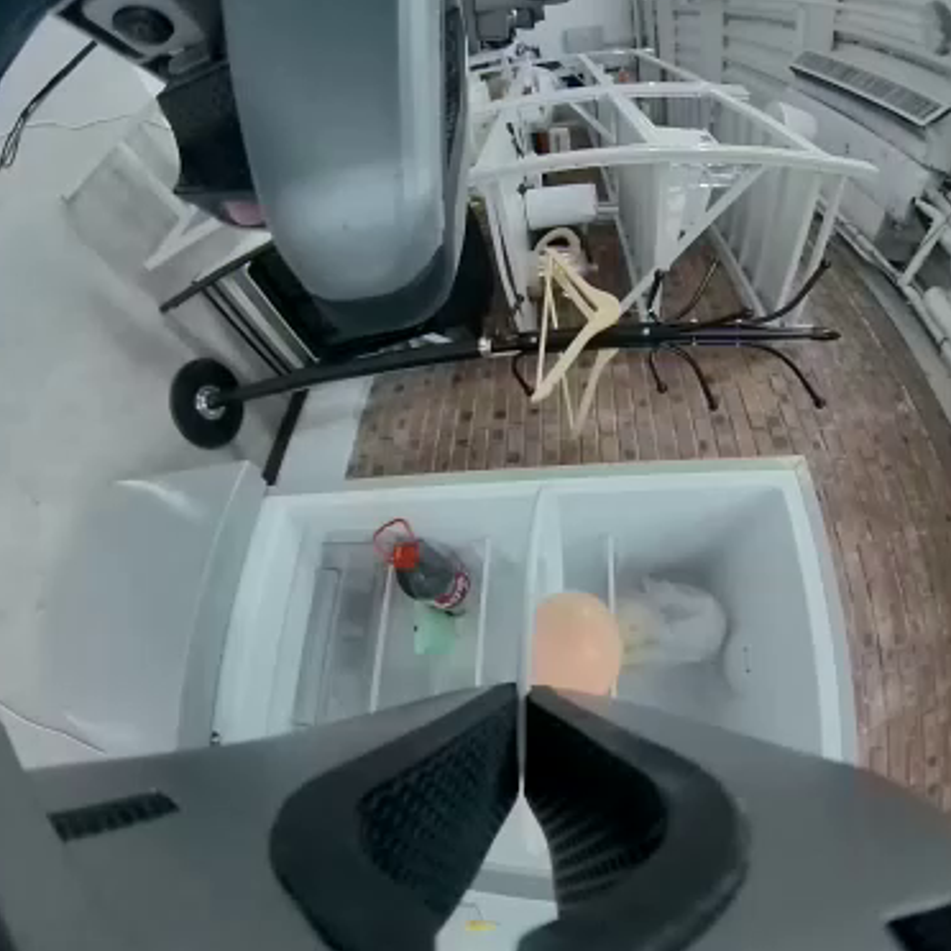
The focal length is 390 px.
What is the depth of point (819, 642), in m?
0.36
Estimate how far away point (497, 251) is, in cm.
106.0
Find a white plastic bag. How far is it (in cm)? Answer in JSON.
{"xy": [671, 622], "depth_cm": 62.2}
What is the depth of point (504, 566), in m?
0.78
